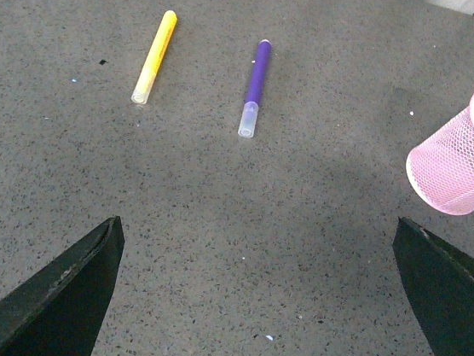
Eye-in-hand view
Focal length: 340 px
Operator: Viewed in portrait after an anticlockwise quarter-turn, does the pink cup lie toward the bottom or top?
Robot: top
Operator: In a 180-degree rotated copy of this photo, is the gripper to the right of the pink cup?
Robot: yes
